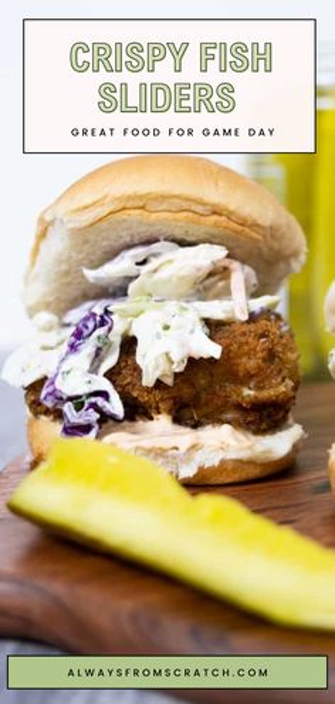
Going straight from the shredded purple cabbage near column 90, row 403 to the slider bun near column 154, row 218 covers 2 inches.
